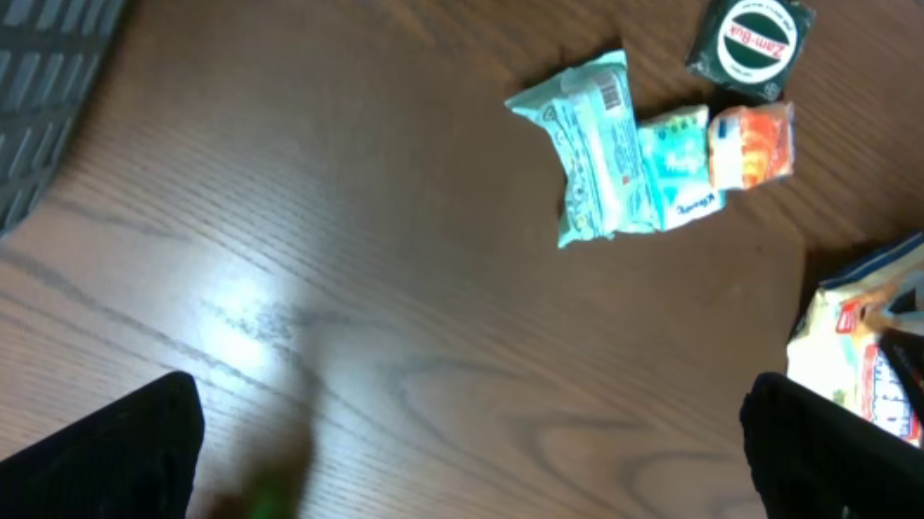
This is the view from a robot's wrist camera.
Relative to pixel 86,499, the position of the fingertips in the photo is higher.
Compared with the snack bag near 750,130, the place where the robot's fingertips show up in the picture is lower.
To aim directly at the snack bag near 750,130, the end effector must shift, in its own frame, down.
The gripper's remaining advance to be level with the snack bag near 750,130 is 27.2 centimetres.
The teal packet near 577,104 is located 27.7 centimetres from the end effector's fingertips.
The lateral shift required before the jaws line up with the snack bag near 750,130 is 18.0 centimetres to the right.
